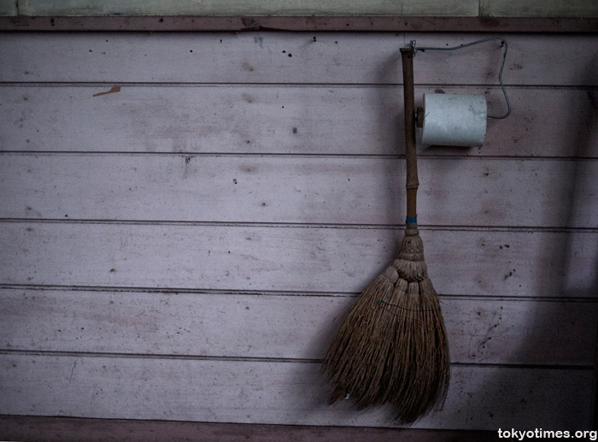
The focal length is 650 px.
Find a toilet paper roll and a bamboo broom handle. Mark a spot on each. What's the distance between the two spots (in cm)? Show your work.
Toilet paper roll: pixel (454, 120), depth ≈ 113.6 cm
Bamboo broom handle: pixel (411, 134), depth ≈ 116.5 cm
Offset across the image ≈ 7.3 cm
Depth offset = 116.5 - 113.6 = 2.9 cm
Total distance = √(offset across the image² + depth offset²) = √(7.3² + 2.9²) = 7.9 cm
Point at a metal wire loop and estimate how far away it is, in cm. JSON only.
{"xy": [471, 44], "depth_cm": 119.0}
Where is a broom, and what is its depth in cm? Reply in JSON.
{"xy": [394, 318], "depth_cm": 118.7}
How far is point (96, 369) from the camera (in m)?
1.29
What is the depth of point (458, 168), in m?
1.23
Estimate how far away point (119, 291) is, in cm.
127.7
